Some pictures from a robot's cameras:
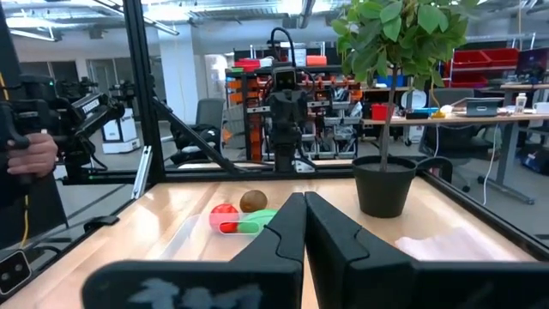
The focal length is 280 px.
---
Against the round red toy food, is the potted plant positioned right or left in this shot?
Right
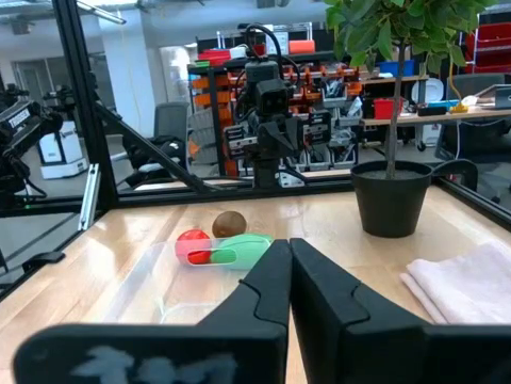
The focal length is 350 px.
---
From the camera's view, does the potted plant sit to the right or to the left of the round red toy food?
Right
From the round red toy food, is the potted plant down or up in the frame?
Up
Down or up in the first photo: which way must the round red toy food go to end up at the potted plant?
Up
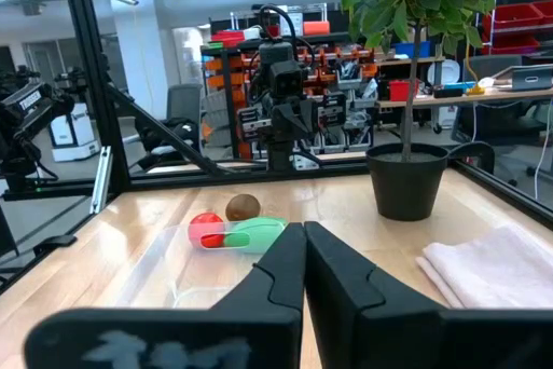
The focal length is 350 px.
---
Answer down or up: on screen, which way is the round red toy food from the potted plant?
Down
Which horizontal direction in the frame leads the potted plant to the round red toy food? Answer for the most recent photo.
Left
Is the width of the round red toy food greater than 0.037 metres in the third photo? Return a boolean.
True
